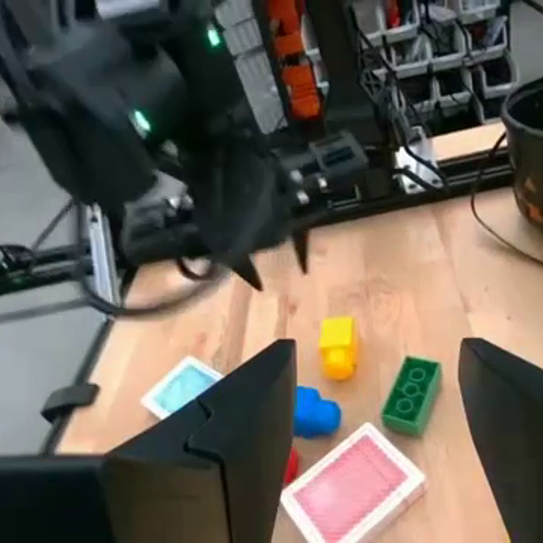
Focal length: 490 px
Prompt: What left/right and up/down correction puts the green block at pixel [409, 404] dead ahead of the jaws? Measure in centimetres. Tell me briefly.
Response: Move 5.4 cm to the right and 18.3 cm down.

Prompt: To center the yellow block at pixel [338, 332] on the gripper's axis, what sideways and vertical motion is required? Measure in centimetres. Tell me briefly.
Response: Move 0.3 cm to the left and 15.8 cm down.

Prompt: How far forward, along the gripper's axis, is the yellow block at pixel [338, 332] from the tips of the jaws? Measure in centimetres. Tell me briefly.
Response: 31.9 cm or so.

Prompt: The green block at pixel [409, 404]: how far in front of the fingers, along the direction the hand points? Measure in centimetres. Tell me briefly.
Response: 24.0 cm.

